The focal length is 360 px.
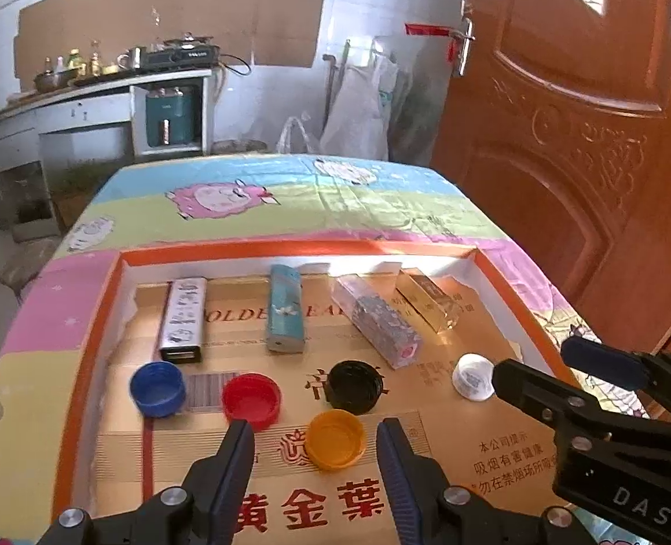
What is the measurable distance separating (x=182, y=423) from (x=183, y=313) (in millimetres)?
77

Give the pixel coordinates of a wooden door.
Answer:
[611, 135]

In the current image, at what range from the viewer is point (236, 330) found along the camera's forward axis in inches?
8.80

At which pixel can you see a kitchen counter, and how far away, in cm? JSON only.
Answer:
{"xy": [90, 100], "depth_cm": 113.1}

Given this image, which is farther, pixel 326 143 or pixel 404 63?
pixel 404 63

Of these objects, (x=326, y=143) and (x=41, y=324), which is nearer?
(x=41, y=324)

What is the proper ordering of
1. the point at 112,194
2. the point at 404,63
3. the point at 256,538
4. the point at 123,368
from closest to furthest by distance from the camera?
the point at 256,538 → the point at 123,368 → the point at 112,194 → the point at 404,63

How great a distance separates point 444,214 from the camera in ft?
1.482

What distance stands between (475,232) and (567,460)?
1.237 ft

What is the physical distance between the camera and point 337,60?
176.5 cm

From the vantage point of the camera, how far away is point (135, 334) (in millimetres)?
207

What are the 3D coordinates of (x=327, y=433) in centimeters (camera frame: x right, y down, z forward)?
(-0.3, 7.8, 16.2)

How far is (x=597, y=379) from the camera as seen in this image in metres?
0.241

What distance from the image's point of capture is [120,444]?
5.50 inches

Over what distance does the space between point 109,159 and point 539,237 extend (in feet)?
6.244

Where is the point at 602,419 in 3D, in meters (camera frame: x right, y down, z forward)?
(0.092, 0.044, 0.088)

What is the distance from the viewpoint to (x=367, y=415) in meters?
0.180

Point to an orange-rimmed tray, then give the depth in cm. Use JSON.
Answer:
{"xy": [90, 337], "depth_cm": 16.5}

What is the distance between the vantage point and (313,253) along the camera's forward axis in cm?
27.4

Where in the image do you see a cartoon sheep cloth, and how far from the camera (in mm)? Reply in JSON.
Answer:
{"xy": [264, 198], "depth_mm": 404}

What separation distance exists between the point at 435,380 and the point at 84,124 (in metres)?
1.703
